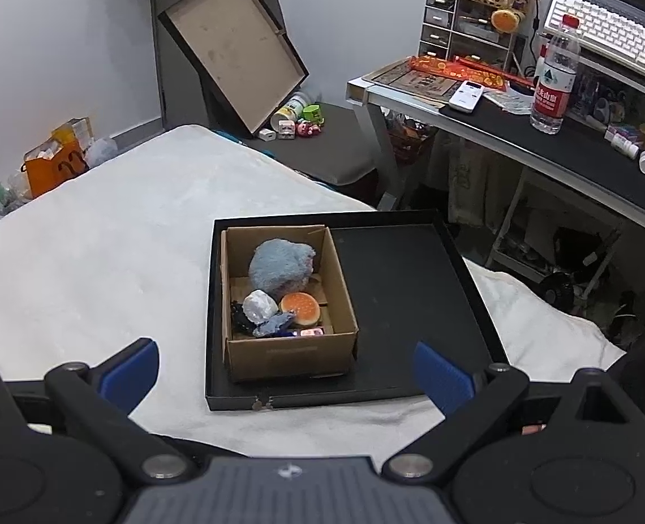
[INFO] the small cardboard box at (291, 357) z distance from camera (cm): 48
[INFO] the black tray at (407, 295) z distance from camera (cm): 65
[INFO] the desk at (548, 142) z distance from camera (cm): 62
[INFO] the open box lid at (237, 52) z distance from camera (cm): 102
[INFO] the spot at pixel (626, 250) z distance from camera (cm): 88
